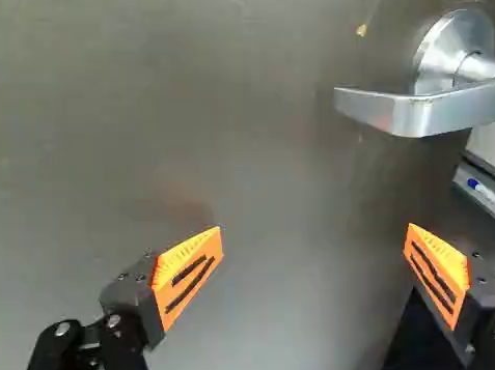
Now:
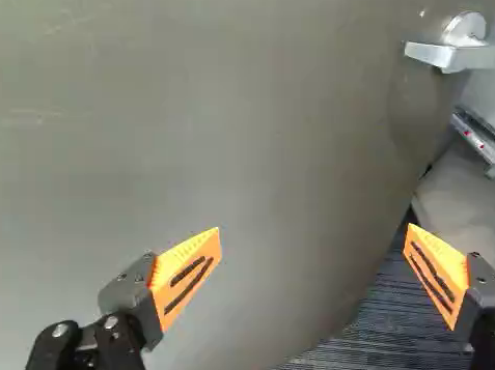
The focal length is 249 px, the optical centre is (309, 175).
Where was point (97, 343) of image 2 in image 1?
on the gripper
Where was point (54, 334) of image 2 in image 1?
on the gripper
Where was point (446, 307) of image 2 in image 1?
on the gripper
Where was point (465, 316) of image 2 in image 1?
on the gripper
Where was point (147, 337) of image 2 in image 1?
on the gripper
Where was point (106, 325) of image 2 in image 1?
on the gripper
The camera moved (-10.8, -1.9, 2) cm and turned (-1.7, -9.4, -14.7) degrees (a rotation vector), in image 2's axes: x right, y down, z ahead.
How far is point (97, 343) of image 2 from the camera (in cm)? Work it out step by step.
In image 1: it moves with the camera, so can't triangulate
Depth by eye ≈ 9.9 cm
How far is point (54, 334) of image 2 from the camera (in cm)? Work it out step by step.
In image 1: it moves with the camera, so can't triangulate
Depth by eye ≈ 9.7 cm
